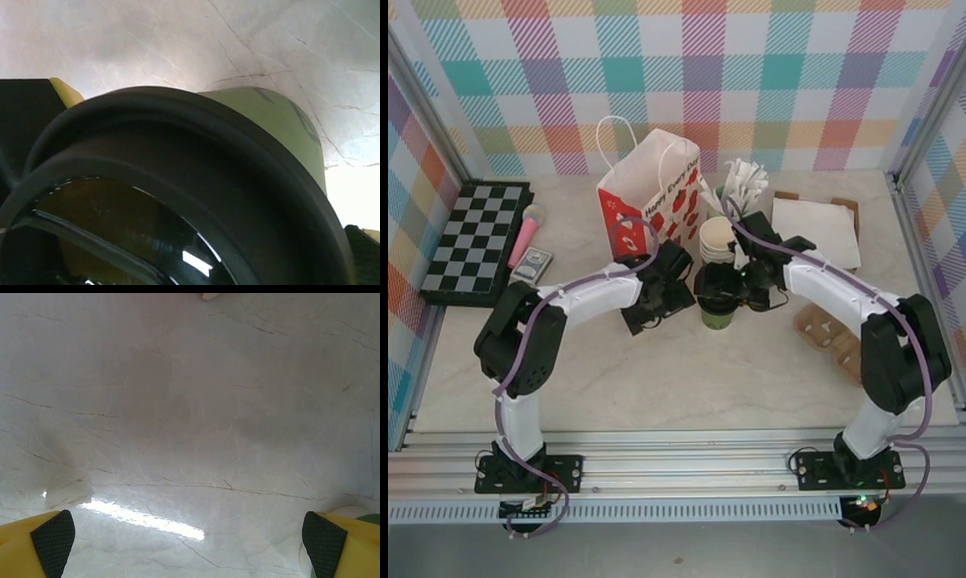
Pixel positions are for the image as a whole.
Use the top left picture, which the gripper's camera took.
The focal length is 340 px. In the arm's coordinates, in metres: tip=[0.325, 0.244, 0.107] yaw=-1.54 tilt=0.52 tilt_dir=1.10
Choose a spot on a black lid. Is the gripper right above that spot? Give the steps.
Black lid: at (180, 207)
Spot straight below the gripper: (172, 249)
Offset right in the image: about 0.014 m
Offset up in the image: about 0.027 m
Image right, in the arm's axes = (cos(yaw), sin(yaw)) = (cos(-1.54), sin(-1.54)) = (0.031, -1.000)
Image up, in the arm's axes = (-sin(yaw), cos(yaw)) = (1.000, 0.031)
Move = offset right * image right + offset up * image up = 0.014 * (0.031, -1.000) + 0.027 * (1.000, 0.031) = (0.027, -0.013) m
Target = tip + move = (0.325, 0.244) + (0.027, -0.013) = (0.352, 0.231) m
Distance to move = sqrt(0.027^2 + (-0.013)^2) = 0.030 m
Lined up (within 0.02 m)? 0.030 >= 0.02, so no
